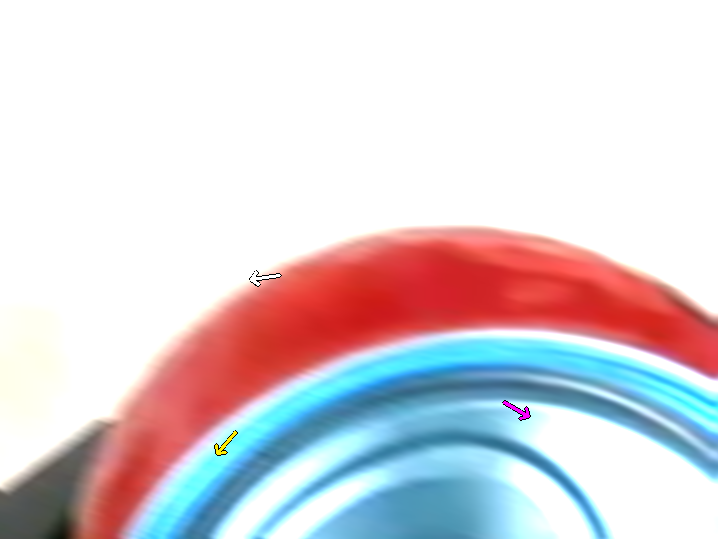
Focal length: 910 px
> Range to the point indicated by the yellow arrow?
It's 2.6 inches away.
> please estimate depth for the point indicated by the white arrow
Roughly 10.4 inches from the viewpoint.
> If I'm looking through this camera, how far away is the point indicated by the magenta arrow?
2.6 inches from the camera.
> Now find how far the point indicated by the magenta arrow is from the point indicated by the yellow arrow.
Looks like 0.9 inches.
